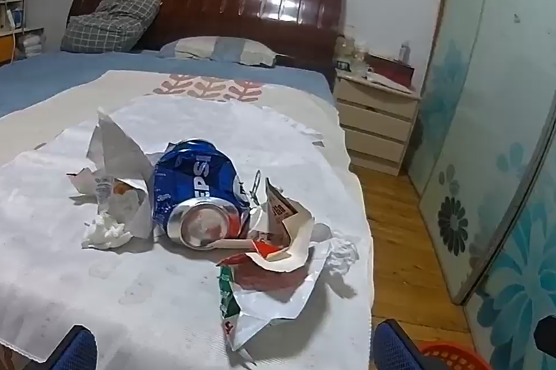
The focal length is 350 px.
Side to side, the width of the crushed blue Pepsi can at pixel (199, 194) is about 0.089 m.
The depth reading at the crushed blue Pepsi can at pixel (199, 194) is 0.327 m.
